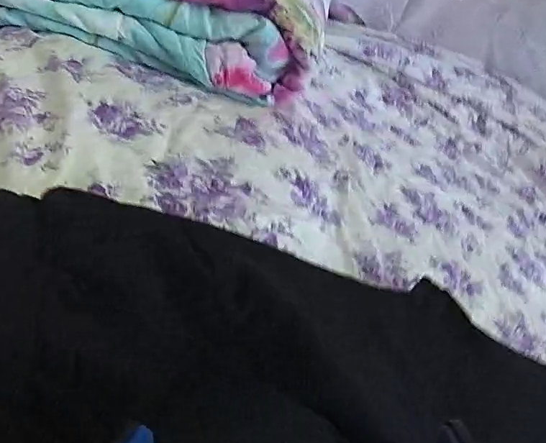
The point at column 474, row 80 — depth? Report lengths in cm. A rough figure will do.
Answer:
~70 cm.
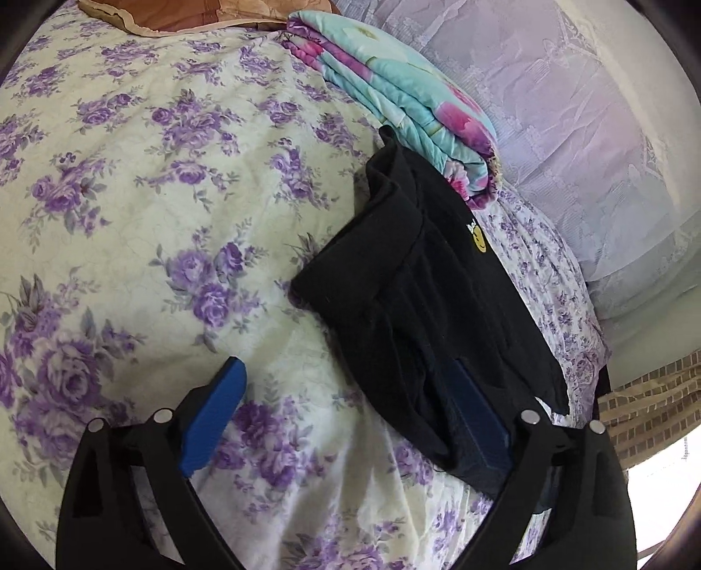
The point at column 369, row 341 — depth? Report lengths in cm. A rough figure will do.
Answer:
~13 cm.
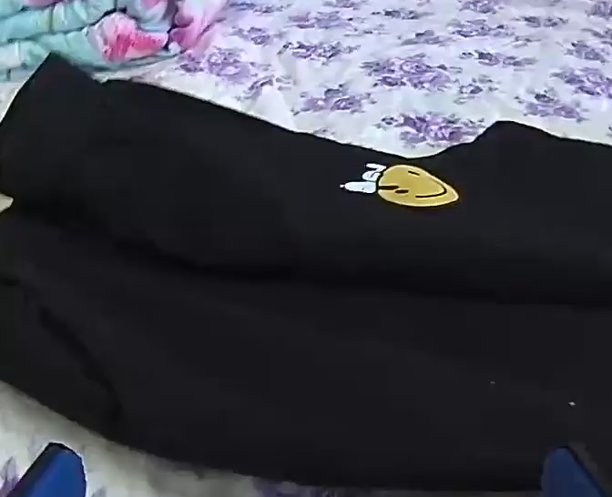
The point at column 364, row 248 — depth? Report lengths in cm. A rough figure will do.
Answer:
~21 cm.
